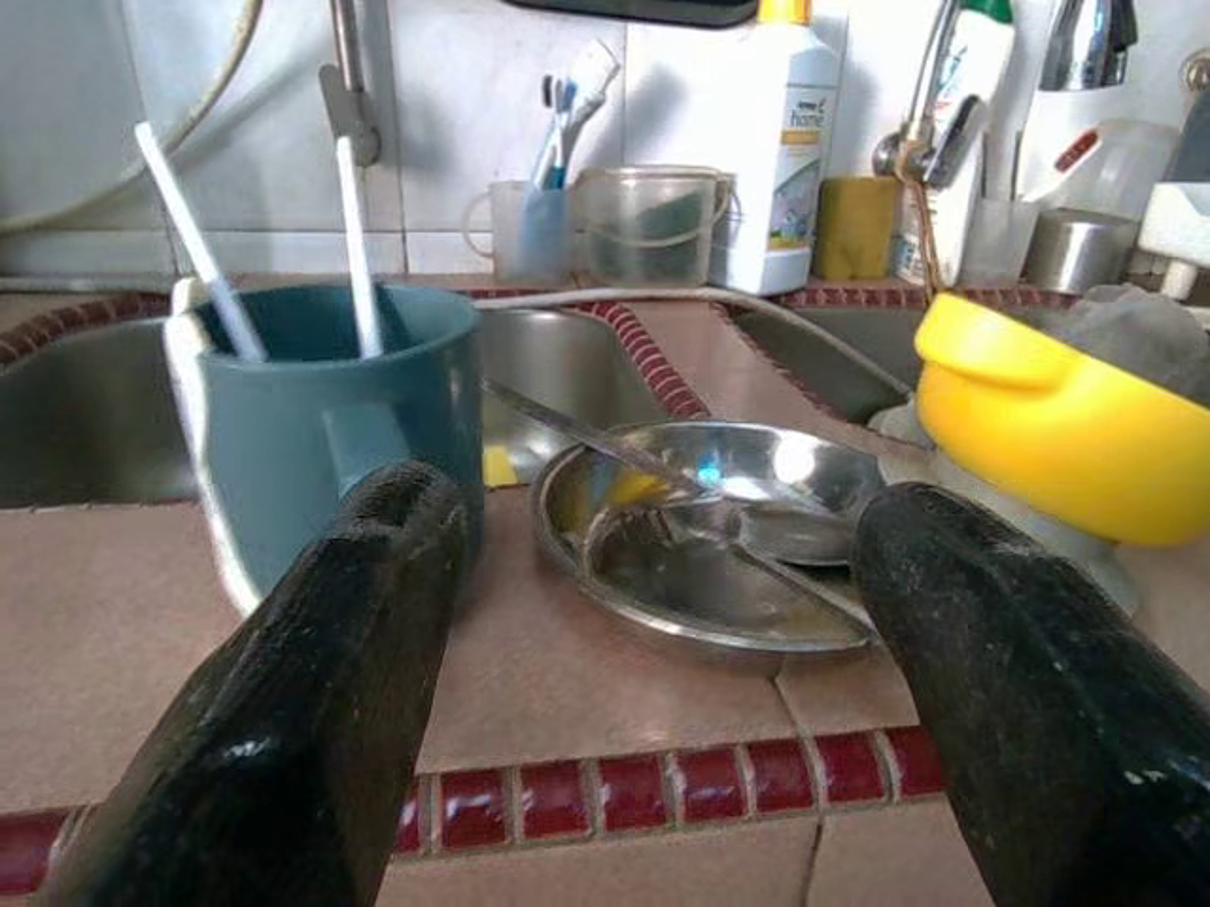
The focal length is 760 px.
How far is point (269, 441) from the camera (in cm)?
18.0
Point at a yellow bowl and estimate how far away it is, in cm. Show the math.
Pixel: (1093, 444)
Endpoints: (1029, 503), (1096, 359)
Size in pixels = sqrt((1096 - 1029)^2 + (503 - 359)^2) = 159 px
Actual size ≈ 4.8 cm
Depth = focal length * actual size / size in pixels = 760 * 4.8 / 159 = 22.9 cm
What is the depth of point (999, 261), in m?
0.703
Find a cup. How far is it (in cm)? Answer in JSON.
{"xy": [288, 429], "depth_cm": 17.8}
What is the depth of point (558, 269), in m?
0.639
